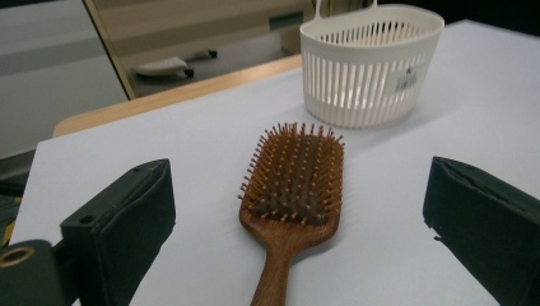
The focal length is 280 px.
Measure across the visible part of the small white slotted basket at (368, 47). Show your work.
True span ~ 13.3 cm
Opposite edges: (303, 63), (428, 63)
Span in pixels = 428 - 303 = 125 px
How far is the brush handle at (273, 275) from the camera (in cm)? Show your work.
True span ~ 1.8 cm
Opposite edges: (261, 273), (287, 279)
Span in pixels = sqrt((287 - 261)**2 + (279 - 273)**2) = 27 px
Distance from the camera = focal length * true span / span in pixels = 280 * 1.8 / 27 = 18.7 cm
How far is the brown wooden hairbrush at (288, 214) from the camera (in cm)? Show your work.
True span ~ 7.8 cm
Opposite edges: (240, 213), (338, 217)
Span in pixels = sqrt((338 - 240)**2 + (217 - 213)**2) = 98 px
Distance from the camera = focal length * true span / span in pixels = 280 * 7.8 / 98 = 22.3 cm
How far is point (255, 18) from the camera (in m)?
1.433
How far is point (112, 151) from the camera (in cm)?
32.9
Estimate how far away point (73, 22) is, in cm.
108.0
